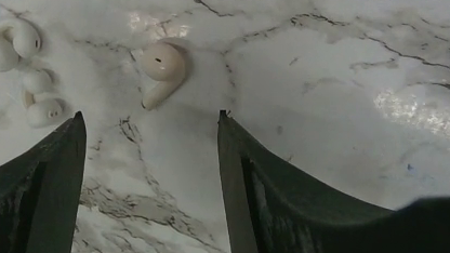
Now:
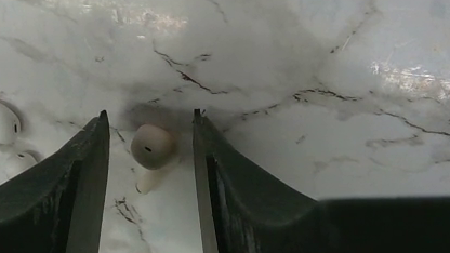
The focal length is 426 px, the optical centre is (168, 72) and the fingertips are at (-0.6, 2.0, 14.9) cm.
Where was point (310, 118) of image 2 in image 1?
[304, 41]
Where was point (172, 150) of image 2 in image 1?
[179, 65]
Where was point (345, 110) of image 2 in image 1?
[334, 34]
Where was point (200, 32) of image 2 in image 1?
out of view
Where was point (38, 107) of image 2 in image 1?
[59, 26]
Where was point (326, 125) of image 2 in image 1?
[316, 48]
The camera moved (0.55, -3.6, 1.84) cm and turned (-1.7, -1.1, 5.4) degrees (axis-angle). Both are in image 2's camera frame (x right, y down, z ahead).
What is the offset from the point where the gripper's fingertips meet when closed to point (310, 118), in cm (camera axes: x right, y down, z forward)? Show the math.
Same point in image 1: (304, 41)
Lens distortion: small
With the camera's turn undone = (304, 41) rotated by (1.7, 1.1, -5.4) degrees = (309, 15)
Shift in y = 15 - 118 = -103 px
Pixels from centre = 15 - 72 = -57 px
Depth = (focal length * move down - pixels from centre * move ahead) / shift = (426 * (-3.6) - (-57) * 1.84) / (-103) = (-1533.6 - (-104.88)) / (-103) = -1428.72 / (-103) = 13.9 cm
Right of the camera = (x - centre x) * depth / focal length = (310 - 168) * 13.9 / 426 = 4.6 cm
Down from the camera = (y - centre y) * depth / focal length = (118 - 72) * 13.9 / 426 = 1.5 cm
From the fingertips = (right, down, depth) - fingertips = (4.6, 1.5, 13.9) - (-0.6, 2.0, 14.9) = (5.2, -0.5, -1.0) cm
Would the fingertips close on that exact spot? no
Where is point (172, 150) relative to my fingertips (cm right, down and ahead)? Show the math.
Same point in image 1: (179, 65)
Lens distortion: small
With the camera's turn undone = (179, 65) rotated by (1.7, 1.1, -5.4) degrees = (186, 51)
Shift in y = 51 - 150 = -99 px
Pixels from centre = 51 - 72 = -21 px
Depth = (focal length * move down - pixels from centre * move ahead) / shift = (426 * (-3.6) - (-21) * 1.84) / (-99) = (-1533.6 - (-38.64)) / (-99) = -1494.96 / (-99) = 15.1 cm
Right of the camera = (x - centre x) * depth / focal length = (172 - 168) * 15.1 / 426 = 0.1 cm
Down from the camera = (y - centre y) * depth / focal length = (150 - 72) * 15.1 / 426 = 2.8 cm
From the fingertips = (right, down, depth) - fingertips = (0.1, 2.8, 15.1) - (-0.6, 2.0, 14.9) = (0.7, 0.8, 0.2) cm
Would the fingertips close on that exact spot? yes
